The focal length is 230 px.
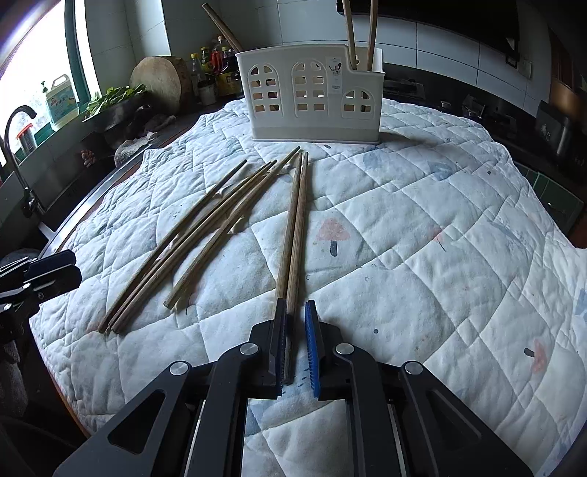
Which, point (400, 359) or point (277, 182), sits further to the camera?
point (277, 182)

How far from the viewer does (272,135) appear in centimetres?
30.0

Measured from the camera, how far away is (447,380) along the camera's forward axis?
9.2cm

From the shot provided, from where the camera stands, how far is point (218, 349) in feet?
0.40

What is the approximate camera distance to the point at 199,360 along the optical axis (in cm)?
11.8

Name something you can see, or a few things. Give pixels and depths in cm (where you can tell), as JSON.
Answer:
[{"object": "tap", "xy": [8, 154]}, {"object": "white slotted utensil holder", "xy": [308, 99], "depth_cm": 24.5}]

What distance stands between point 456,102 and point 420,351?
46.96 inches

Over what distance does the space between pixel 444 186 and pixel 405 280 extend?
150mm

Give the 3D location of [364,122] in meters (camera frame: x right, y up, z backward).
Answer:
(0.096, 0.170, -0.258)

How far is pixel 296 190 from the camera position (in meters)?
0.21

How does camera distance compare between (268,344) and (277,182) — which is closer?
(268,344)

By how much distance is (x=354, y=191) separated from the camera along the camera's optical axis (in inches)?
8.16

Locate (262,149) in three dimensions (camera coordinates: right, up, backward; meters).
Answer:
(-0.041, 0.137, -0.286)

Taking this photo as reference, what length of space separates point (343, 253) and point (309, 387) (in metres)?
0.09

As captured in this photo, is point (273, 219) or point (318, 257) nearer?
point (318, 257)

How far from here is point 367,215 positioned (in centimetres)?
18.4

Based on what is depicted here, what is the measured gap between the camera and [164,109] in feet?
2.09

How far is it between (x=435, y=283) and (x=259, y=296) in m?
0.12
